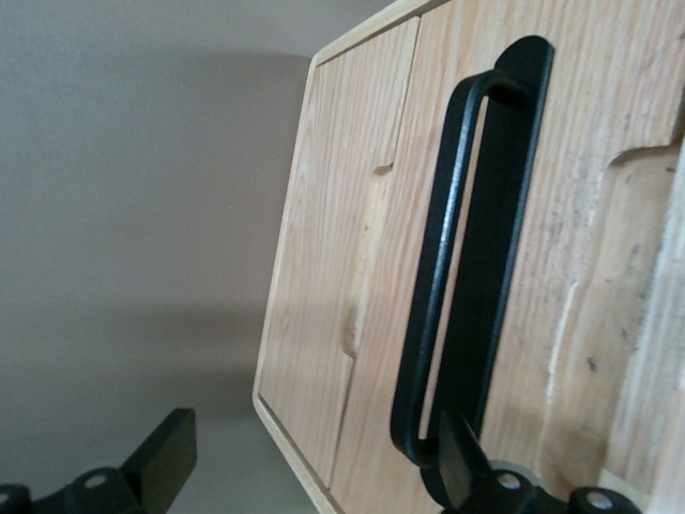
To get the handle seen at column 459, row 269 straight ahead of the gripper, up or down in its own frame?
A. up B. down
A.

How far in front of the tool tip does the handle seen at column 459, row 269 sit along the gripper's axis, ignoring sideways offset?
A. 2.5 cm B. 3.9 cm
A.

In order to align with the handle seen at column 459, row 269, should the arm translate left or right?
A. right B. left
A.

